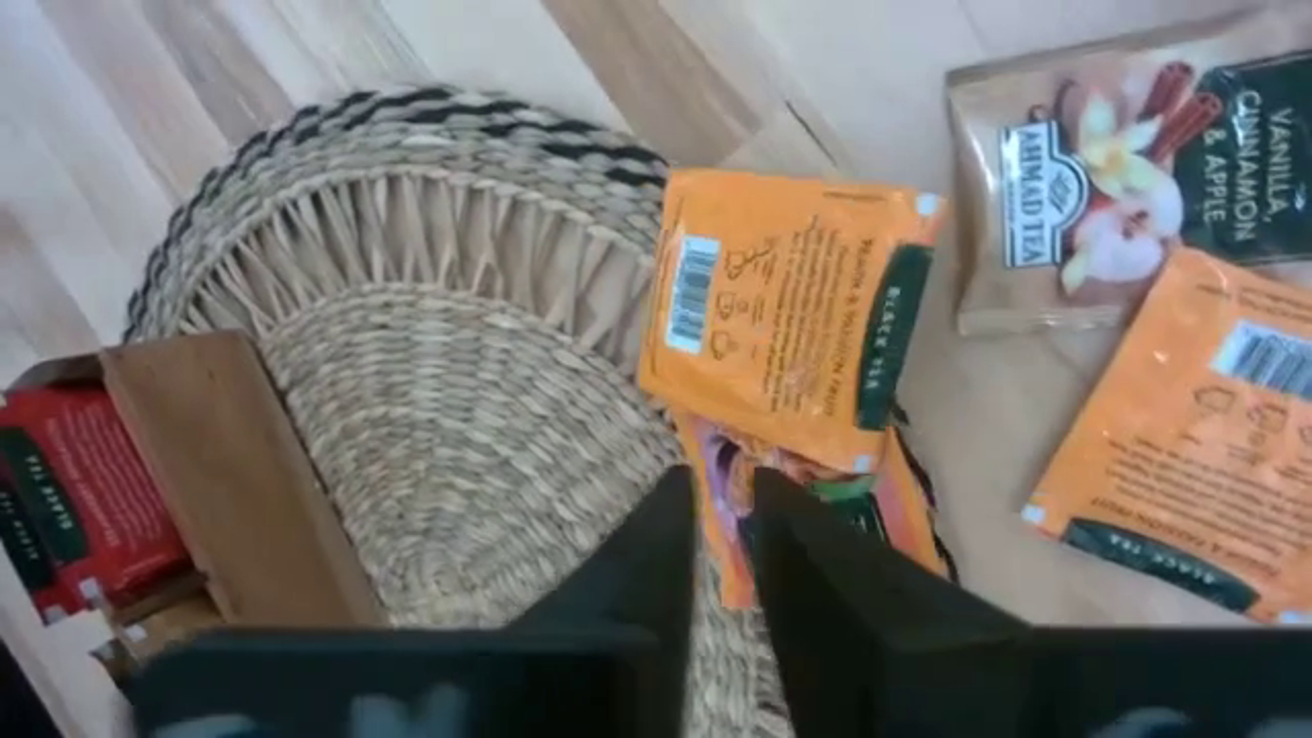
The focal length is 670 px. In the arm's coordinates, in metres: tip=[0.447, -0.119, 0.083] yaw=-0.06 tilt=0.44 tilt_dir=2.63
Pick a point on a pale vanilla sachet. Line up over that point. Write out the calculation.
Pale vanilla sachet: at (1128, 175)
Going straight down, the gripper lands at: (785, 420)
Error right in the image: about 0.068 m
Error up in the image: about 0.056 m
Image right, in the arm's axes = (cos(yaw), sin(yaw)) = (cos(-0.06), sin(-0.06)) = (0.998, -0.060)
Image up, in the arm's axes = (-sin(yaw), cos(yaw)) = (0.060, 0.998)
Move = error right * image right + error up * image up = 0.068 * (0.998, -0.060) + 0.056 * (0.060, 0.998) = (0.071, 0.052) m
Target = tip + move = (0.447, -0.119) + (0.071, 0.052) = (0.518, -0.067) m
Distance to move = sqrt(0.071^2 + 0.052^2) = 0.088 m
Lined up before the move (within 0.02 m)? 0.088 >= 0.02, so no
